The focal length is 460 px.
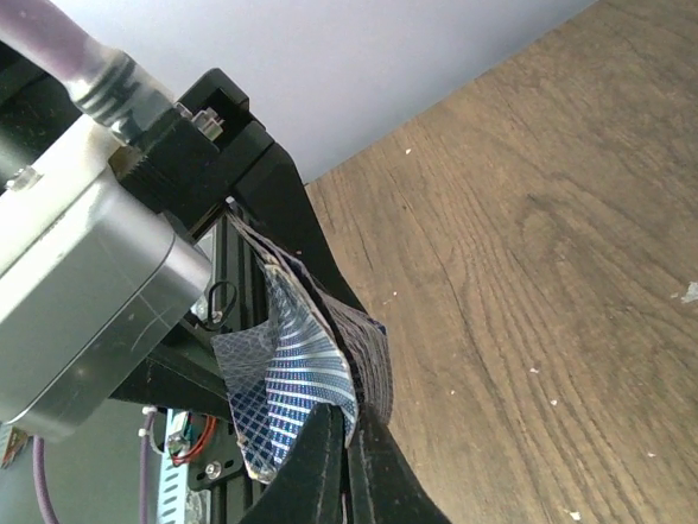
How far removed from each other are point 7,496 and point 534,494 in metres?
0.658

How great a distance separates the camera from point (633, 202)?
1.200 ft

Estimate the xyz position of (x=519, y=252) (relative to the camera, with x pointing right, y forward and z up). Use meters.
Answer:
(0.144, 0.395, 0.008)

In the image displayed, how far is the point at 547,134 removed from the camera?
1.469 ft

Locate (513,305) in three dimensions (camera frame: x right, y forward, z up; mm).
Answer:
(131, 371, -35)

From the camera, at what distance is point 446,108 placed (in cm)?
54.8

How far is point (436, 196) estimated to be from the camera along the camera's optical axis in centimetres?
48.0

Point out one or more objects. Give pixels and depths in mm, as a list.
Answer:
- top card (283,377): 137 mm

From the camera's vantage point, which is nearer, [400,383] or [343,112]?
[400,383]

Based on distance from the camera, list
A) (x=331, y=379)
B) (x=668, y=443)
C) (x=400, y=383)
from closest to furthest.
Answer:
1. (x=331, y=379)
2. (x=668, y=443)
3. (x=400, y=383)

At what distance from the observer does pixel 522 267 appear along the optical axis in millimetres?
385

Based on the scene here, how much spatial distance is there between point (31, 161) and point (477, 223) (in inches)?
14.64

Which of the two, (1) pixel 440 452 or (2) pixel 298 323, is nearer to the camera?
(2) pixel 298 323

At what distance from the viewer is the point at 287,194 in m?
0.139

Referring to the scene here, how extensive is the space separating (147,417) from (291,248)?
462mm

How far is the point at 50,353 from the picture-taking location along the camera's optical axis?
7.1 cm

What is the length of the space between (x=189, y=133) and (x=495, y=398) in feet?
1.040

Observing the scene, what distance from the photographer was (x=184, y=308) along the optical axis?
81 millimetres
